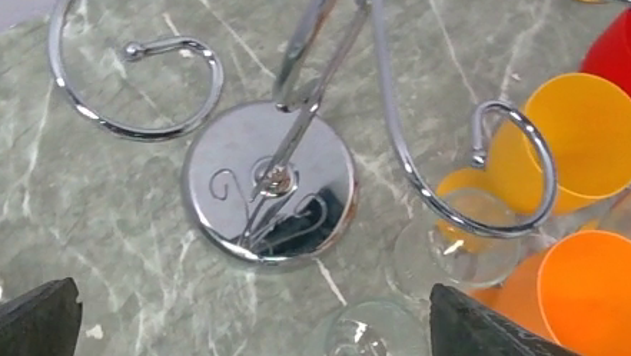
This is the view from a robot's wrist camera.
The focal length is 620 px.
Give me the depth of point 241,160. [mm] 515
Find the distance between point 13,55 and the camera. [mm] 519
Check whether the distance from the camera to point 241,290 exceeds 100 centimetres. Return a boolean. false
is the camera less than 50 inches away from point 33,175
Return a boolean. true
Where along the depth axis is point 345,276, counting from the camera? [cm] 51
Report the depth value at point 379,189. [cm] 54
